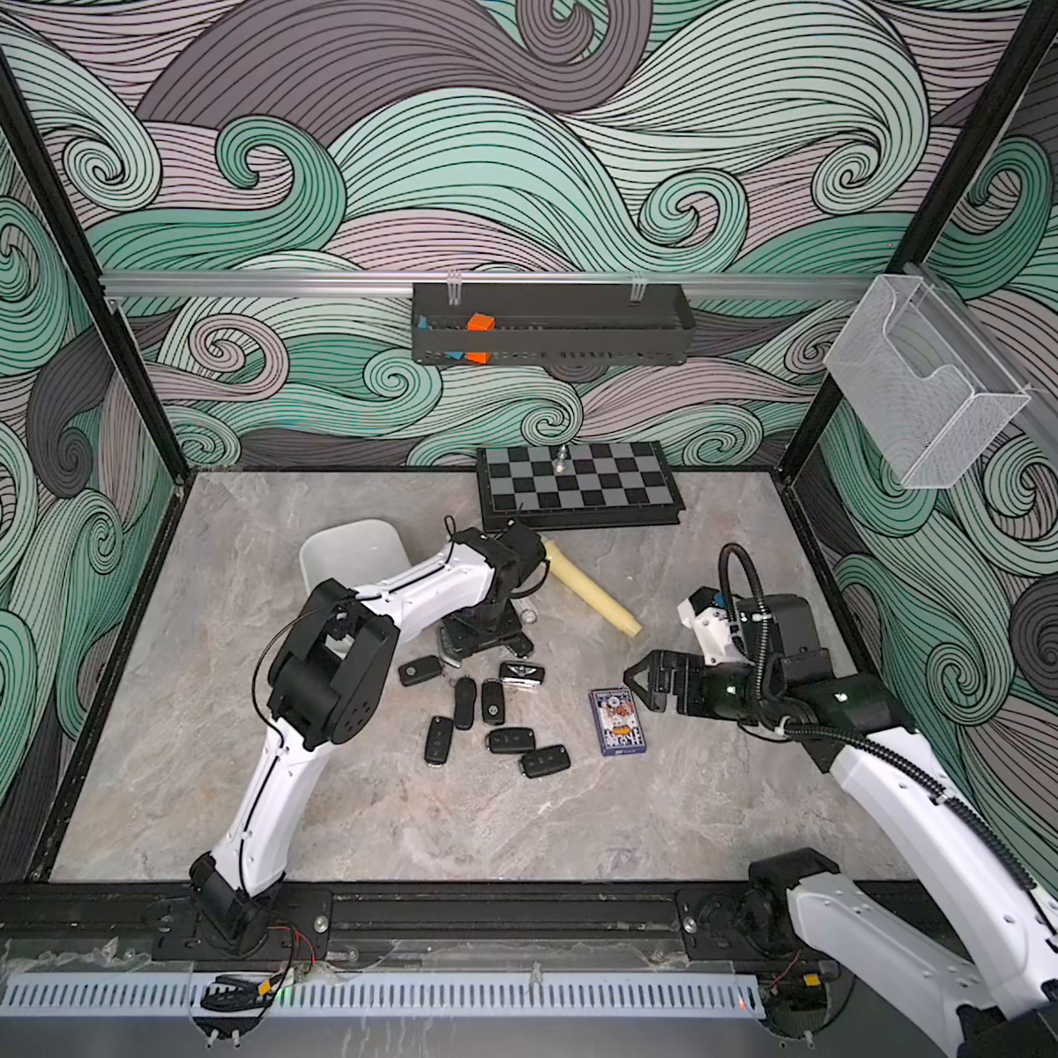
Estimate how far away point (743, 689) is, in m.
0.649
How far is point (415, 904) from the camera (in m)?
0.778
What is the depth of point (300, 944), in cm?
72.8
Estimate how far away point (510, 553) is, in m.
0.758
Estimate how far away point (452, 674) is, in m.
0.963
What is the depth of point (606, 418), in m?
1.199
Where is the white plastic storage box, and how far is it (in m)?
(369, 550), 1.080 m
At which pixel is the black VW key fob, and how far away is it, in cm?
(428, 667), 95.9 cm
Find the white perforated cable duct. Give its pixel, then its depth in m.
(522, 996), 0.707 m
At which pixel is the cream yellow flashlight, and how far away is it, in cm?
(559, 562), 105.7 cm
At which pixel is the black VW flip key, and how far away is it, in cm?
(495, 699), 92.5 cm
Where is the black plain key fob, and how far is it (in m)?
(465, 688), 0.936 m
